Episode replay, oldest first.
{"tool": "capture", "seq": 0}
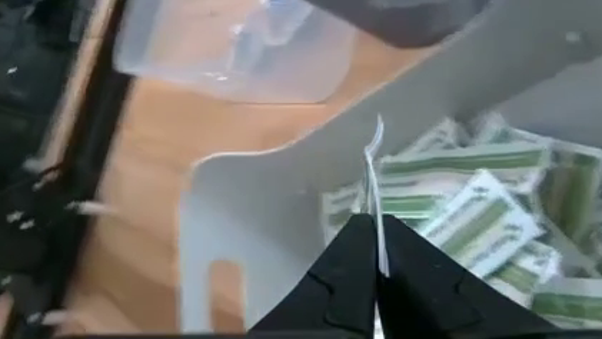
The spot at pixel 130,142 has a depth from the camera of 47.0 centimetres.
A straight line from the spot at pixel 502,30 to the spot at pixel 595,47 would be 4.3 centimetres long.
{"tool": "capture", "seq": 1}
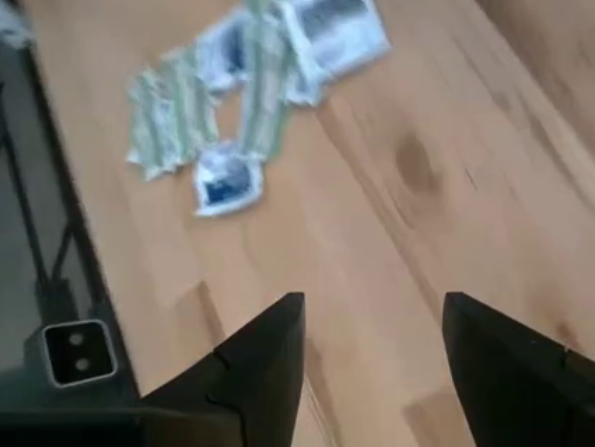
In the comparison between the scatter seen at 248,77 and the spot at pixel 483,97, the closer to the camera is the spot at pixel 483,97.
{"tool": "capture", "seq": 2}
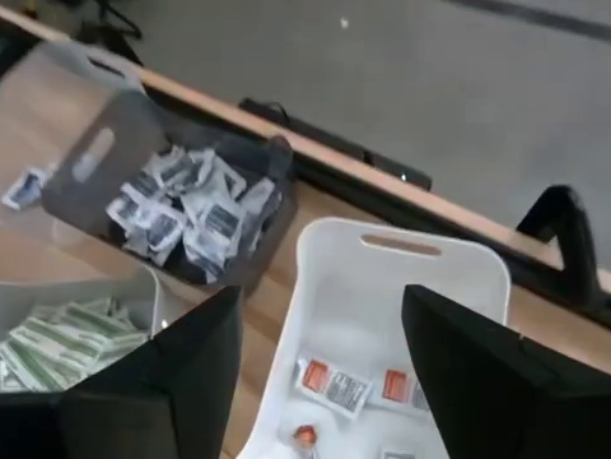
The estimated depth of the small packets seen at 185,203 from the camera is 39.3 centimetres.
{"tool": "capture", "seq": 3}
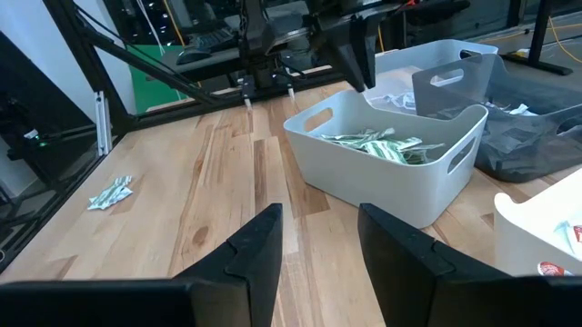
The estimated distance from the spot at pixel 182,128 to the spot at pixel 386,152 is 51.7 centimetres.
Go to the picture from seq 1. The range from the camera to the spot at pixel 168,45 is 34.3 centimetres.
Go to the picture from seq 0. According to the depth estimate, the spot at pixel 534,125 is 18.0 centimetres from the camera.
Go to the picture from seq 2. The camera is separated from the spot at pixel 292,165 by 32.8 centimetres.
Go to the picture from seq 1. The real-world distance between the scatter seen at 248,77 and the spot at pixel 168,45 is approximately 9.2 centimetres.
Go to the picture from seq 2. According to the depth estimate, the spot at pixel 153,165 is 42.6 centimetres from the camera.
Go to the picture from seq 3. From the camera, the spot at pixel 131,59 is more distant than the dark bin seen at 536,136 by 34.9 centimetres.
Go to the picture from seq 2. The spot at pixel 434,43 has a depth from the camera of 145.6 centimetres.
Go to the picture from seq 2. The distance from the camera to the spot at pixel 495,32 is 142.7 centimetres.
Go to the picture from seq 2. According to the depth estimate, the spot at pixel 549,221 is 32.2 centimetres from the camera.
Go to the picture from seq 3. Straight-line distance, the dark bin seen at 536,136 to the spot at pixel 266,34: 29.6 centimetres.
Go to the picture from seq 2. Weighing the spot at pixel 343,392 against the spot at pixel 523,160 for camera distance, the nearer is the spot at pixel 343,392.
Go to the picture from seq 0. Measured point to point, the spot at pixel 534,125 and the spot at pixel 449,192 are 4.6 centimetres apart.
